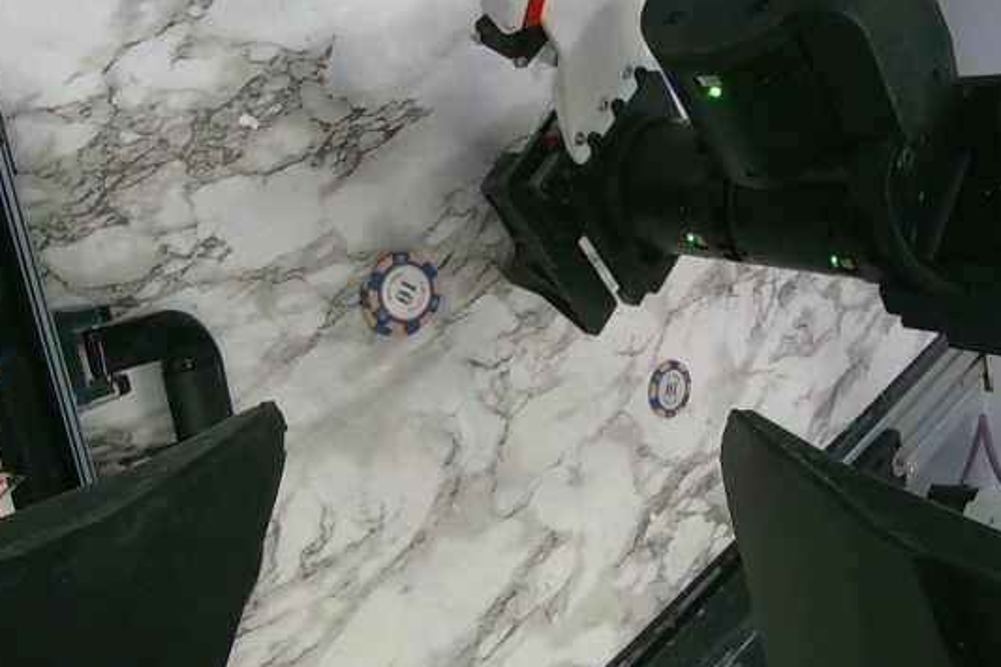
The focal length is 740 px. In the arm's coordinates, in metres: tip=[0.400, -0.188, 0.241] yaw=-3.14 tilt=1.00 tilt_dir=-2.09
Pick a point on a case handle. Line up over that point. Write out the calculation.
Case handle: at (173, 365)
Spot straight below the gripper: (219, 358)
Error right in the image ≈ -0.019 m
Error up in the image ≈ -0.001 m
Image right, in the arm's axes = (cos(yaw), sin(yaw)) = (cos(-3.14), sin(-3.14)) = (-1.000, -0.002)
Image up, in the arm's axes = (-sin(yaw), cos(yaw)) = (0.002, -1.000)
Move = error right * image right + error up * image up = -0.019 * (-1.000, -0.002) + (-0.001) * (0.002, -1.000) = (0.019, 0.001) m
Goal = tip + move = (0.400, -0.188) + (0.019, 0.001) = (0.419, -0.187) m
Distance to move = sqrt(0.019^2 + 0.001^2) = 0.019 m
Lined up before moving (within 0.02 m)? 0.019 < 0.02, so yes
